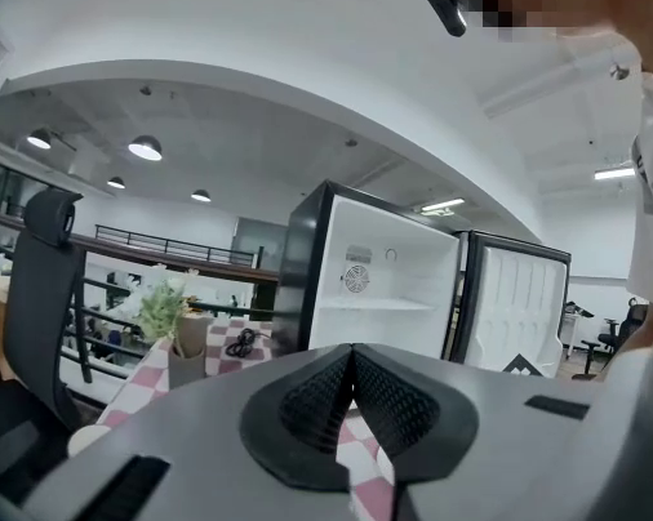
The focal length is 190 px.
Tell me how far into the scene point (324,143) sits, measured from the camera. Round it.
271 cm
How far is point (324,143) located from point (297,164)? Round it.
87 cm
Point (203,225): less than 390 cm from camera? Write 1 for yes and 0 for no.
0
